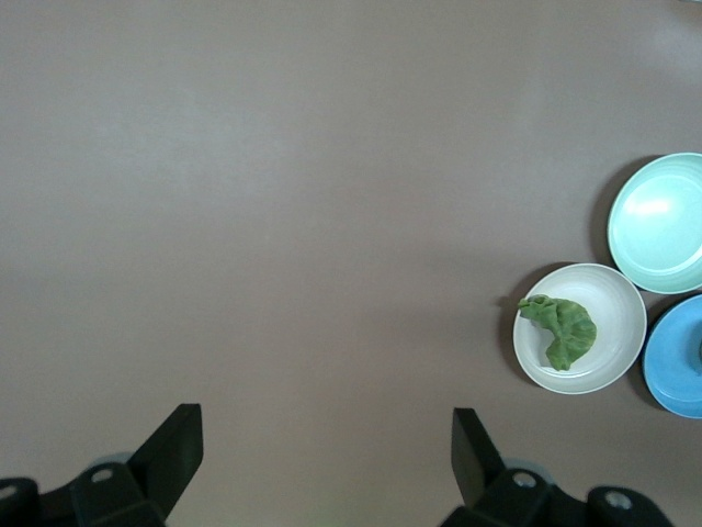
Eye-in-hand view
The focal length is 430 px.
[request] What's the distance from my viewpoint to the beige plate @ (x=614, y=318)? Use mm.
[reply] 629 millimeters
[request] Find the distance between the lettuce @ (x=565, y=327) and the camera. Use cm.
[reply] 62.2 centimeters
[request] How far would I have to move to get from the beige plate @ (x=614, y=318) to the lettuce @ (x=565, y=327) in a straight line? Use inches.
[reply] 3.1 inches
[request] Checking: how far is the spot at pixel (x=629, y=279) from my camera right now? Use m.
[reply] 0.607 meters
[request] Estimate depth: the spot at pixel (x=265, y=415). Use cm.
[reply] 64.5 centimeters
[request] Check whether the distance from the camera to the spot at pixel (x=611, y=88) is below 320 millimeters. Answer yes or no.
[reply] no
